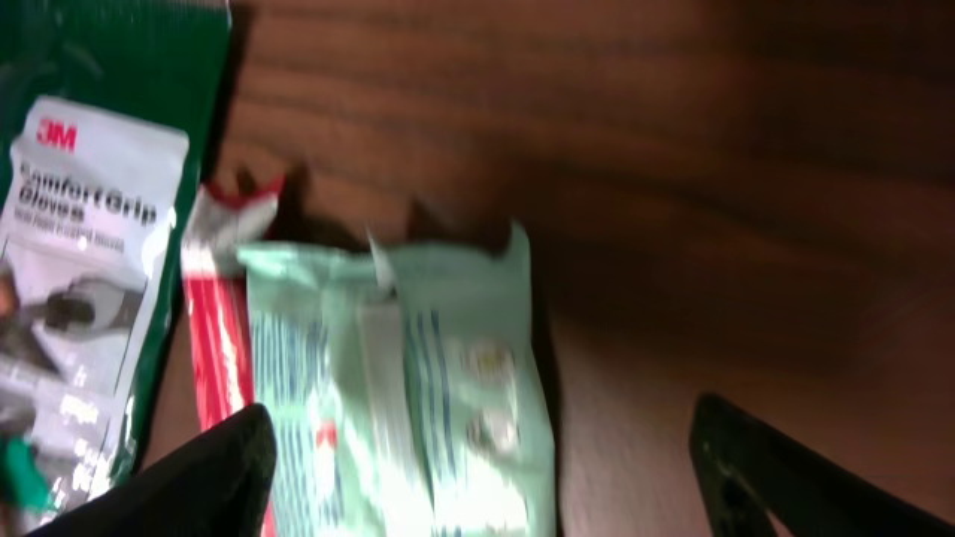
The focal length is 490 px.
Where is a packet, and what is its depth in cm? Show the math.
Pixel: (399, 393)
Opposite edges: (256, 398), (539, 382)
Span in the image = √((539 - 256)² + (398 - 382)²) = 283 px
Actual span ≈ 7.2 cm
Distance from the camera = focal length × actual span / span in the image = 490 × 7.2 / 283 = 12.5 cm
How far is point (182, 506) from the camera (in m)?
0.067
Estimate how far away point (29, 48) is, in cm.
16.3
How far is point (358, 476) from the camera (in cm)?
11.8
